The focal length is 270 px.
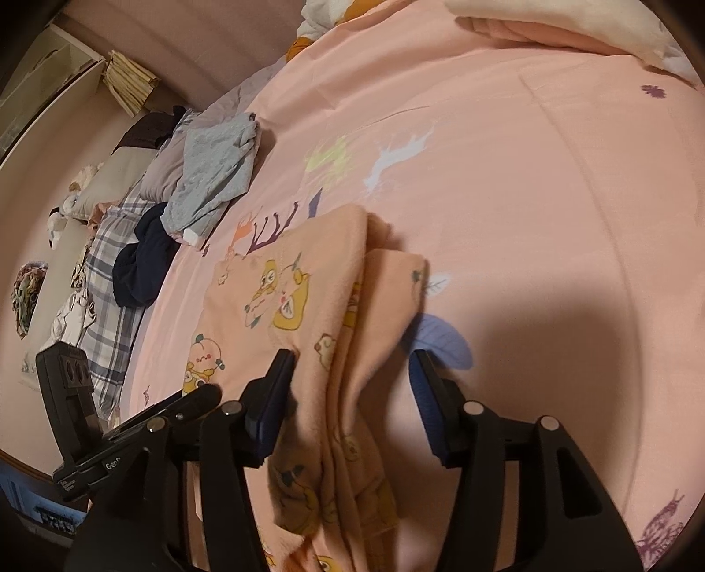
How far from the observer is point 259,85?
2.436 ft

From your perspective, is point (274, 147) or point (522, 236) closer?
point (522, 236)

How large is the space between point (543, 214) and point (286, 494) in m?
0.164

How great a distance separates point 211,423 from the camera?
0.213 feet

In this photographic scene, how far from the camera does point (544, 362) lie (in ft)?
0.271

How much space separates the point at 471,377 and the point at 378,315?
48 millimetres

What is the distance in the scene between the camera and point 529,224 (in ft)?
0.353

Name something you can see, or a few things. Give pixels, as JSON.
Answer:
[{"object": "plaid pillow", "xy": [106, 282]}]

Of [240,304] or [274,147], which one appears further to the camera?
[274,147]

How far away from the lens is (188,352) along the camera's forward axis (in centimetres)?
27.4

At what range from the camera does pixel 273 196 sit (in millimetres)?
300

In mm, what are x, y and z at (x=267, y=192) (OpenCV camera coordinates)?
(-113, -124, 322)

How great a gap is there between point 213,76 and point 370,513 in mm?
1509

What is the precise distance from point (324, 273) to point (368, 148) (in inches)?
6.17

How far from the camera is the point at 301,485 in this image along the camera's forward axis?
7.7 cm

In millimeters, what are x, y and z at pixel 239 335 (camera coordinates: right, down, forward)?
(-77, 31, 166)

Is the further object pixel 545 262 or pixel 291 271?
pixel 291 271

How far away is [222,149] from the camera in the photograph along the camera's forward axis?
39.7 centimetres
